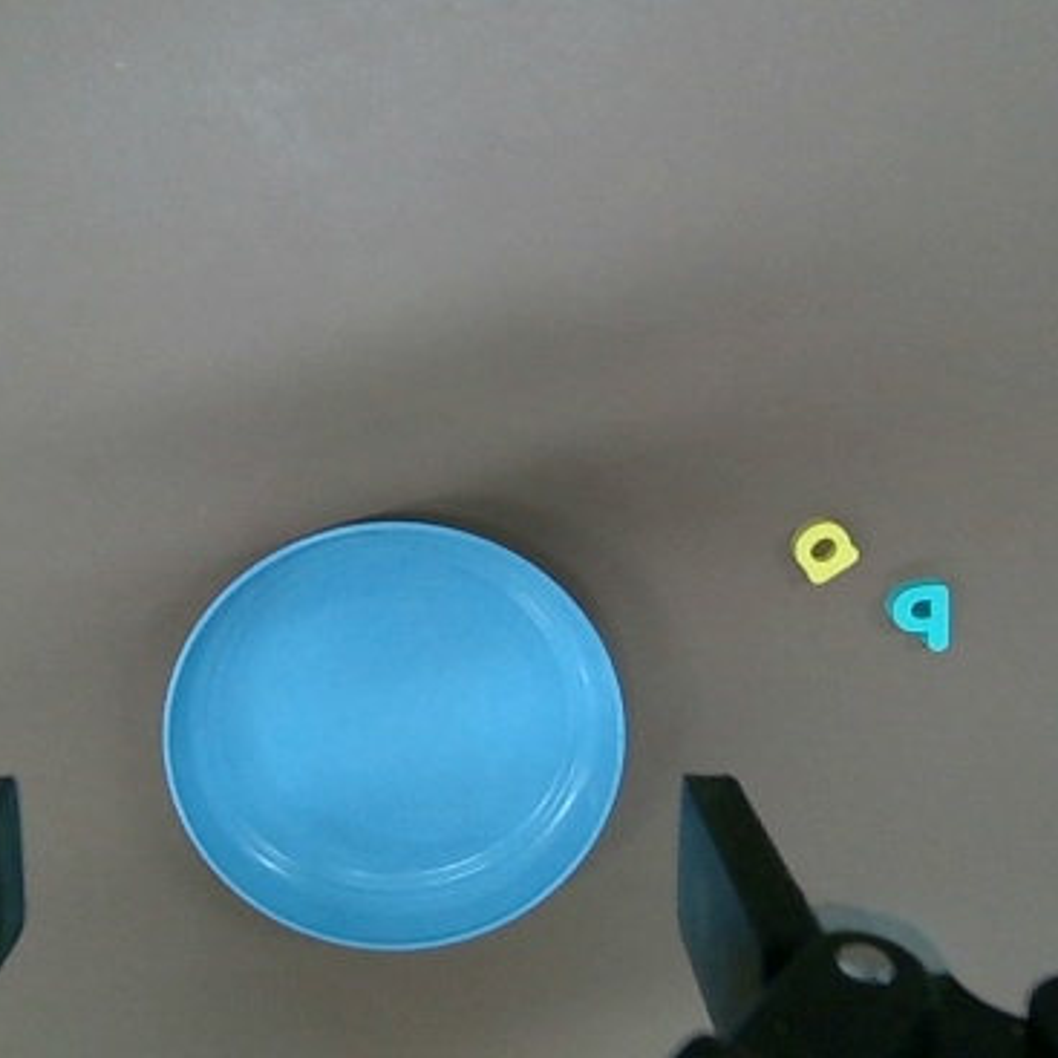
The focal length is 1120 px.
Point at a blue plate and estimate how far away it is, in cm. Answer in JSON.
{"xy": [399, 725], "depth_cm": 49.5}
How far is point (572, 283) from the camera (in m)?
0.470
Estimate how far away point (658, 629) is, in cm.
49.6
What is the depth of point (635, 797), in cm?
51.0
